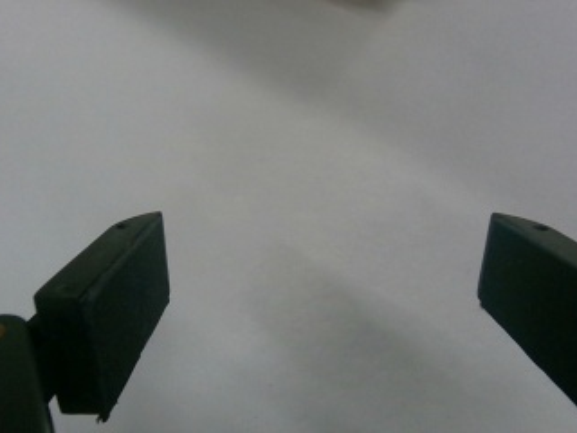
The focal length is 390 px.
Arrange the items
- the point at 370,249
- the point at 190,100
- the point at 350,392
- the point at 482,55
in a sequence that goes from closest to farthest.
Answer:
the point at 350,392 < the point at 370,249 < the point at 190,100 < the point at 482,55

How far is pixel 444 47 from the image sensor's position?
19.2 centimetres

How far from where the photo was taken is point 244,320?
13.4 cm

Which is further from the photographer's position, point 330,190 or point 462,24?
point 462,24

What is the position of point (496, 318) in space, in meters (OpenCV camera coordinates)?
(0.049, 0.024, 0.091)

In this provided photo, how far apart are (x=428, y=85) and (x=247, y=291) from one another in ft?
0.41

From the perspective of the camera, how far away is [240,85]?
17.5 centimetres

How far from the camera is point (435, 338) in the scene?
0.14 m

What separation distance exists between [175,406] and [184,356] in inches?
0.59

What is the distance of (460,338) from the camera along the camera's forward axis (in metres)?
0.14

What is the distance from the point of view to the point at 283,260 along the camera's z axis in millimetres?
144

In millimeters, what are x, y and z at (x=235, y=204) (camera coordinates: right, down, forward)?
(-21, -5, 151)

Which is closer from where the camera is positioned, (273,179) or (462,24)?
(273,179)

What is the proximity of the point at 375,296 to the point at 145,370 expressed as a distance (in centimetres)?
8.2

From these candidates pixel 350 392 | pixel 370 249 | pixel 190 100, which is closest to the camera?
pixel 350 392

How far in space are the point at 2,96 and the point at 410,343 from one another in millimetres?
191

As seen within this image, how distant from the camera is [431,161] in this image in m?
0.17

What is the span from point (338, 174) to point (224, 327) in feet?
0.24

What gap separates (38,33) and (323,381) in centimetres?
19.5

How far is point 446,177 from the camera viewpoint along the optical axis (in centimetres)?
16.2

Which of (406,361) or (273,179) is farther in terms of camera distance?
(273,179)

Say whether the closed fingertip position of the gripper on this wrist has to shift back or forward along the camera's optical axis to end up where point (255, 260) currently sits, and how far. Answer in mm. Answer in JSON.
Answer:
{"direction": "forward", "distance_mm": 30}

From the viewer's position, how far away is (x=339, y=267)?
144 millimetres

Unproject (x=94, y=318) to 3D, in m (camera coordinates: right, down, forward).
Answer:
(-0.032, 0.017, 0.064)

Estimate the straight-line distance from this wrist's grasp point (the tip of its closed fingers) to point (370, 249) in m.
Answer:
0.04

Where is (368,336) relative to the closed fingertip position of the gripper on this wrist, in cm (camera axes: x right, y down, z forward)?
(1.9, 3.5, 2.2)

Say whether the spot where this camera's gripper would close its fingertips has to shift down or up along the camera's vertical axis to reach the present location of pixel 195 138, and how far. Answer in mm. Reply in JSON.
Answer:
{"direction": "up", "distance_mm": 39}
